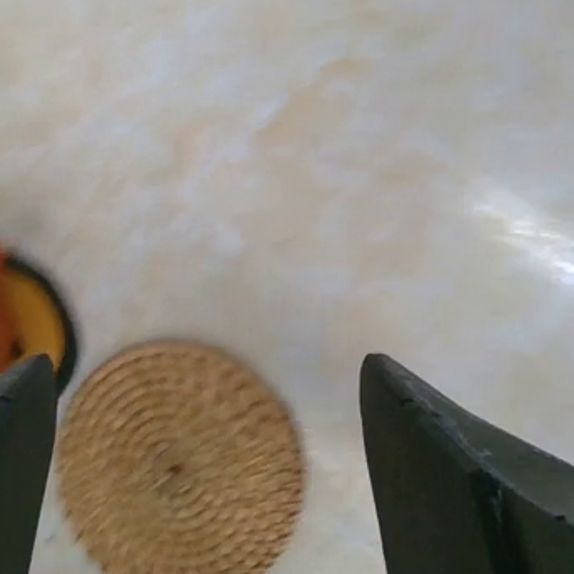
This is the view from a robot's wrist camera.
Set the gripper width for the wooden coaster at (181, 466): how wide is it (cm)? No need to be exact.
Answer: roughly 11 cm
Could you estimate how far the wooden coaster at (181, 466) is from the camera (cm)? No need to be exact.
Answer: roughly 30 cm
